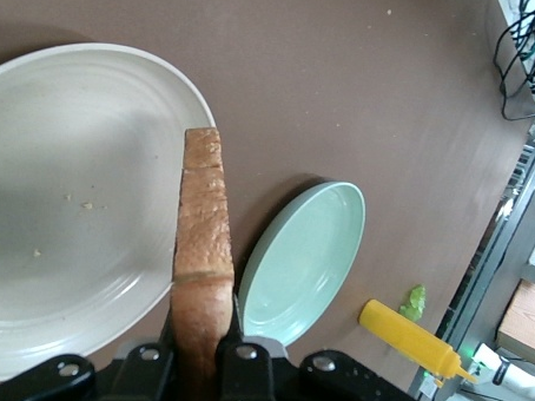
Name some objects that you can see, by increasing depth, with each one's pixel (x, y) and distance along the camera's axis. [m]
light green plate: [305, 255]; 0.506 m
yellow squeeze bottle: [420, 346]; 0.706 m

